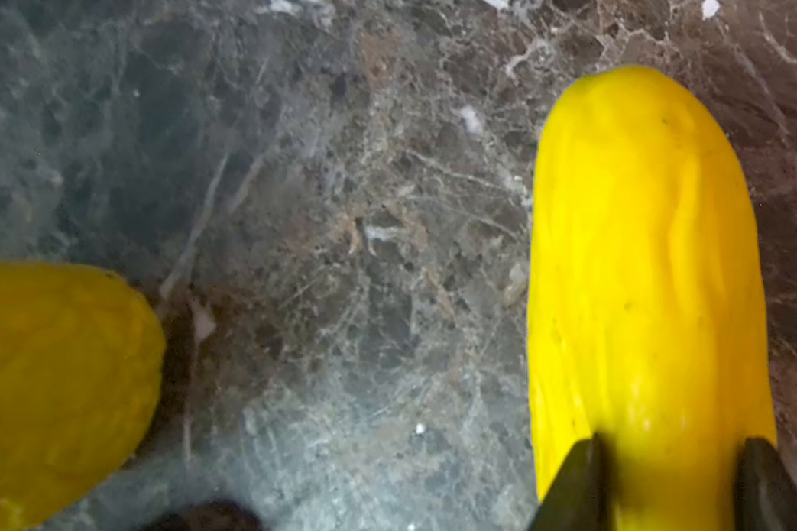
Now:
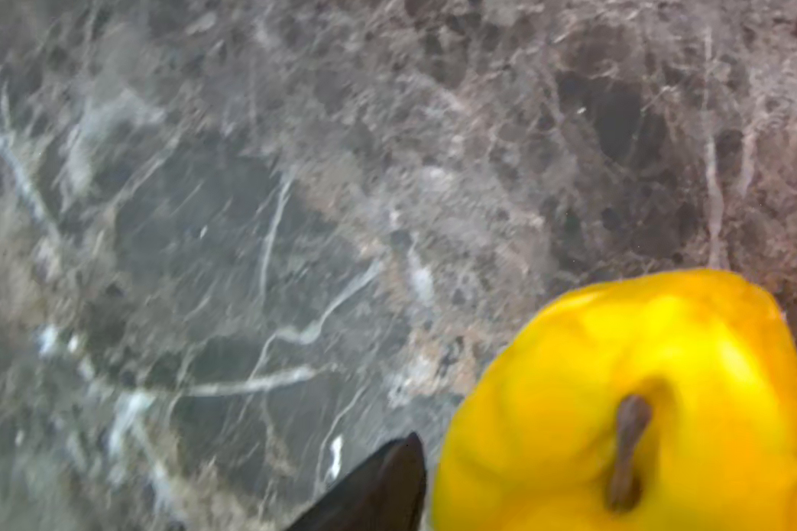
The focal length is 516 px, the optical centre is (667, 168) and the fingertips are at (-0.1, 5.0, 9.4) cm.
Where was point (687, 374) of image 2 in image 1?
out of view
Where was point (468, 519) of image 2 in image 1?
out of view
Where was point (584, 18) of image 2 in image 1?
[175, 11]
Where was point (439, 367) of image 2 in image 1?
out of view
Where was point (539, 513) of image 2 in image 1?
out of view
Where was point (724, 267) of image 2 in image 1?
[187, 270]
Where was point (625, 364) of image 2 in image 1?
out of view
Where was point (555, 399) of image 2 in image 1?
out of view
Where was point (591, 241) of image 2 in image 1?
[93, 212]
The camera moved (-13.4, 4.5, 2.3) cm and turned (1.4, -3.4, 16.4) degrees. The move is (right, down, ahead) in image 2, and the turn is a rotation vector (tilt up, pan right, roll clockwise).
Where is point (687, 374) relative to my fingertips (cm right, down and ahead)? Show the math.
Same point in image 1: out of view, so can't triangulate
Depth by eye ≈ 7.2 cm
Right of the camera ≈ 0.3 cm
Down from the camera ≈ 2.7 cm
Offset = (right, down, depth) - fingertips = (0.3, 2.7, 7.2) - (-0.1, 5.0, 9.4) = (0.4, -2.3, -2.2) cm
Between the fingers? no
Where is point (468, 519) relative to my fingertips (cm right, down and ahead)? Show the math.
Same point in image 1: out of view, so can't triangulate
Depth by eye ≈ 7.6 cm
Right of the camera ≈ -3.0 cm
Down from the camera ≈ 4.9 cm
Offset = (right, down, depth) - fingertips = (-3.0, 4.9, 7.6) - (-0.1, 5.0, 9.4) = (-2.9, -0.1, -1.8) cm
Between the fingers? maybe
